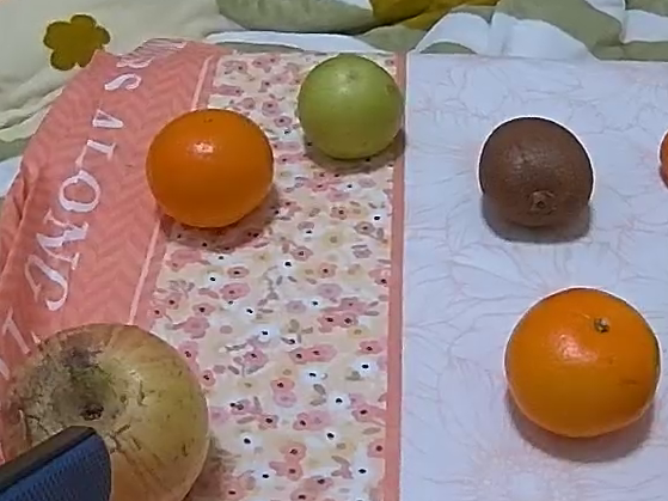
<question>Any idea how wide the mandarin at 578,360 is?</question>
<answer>5.7 centimetres</answer>
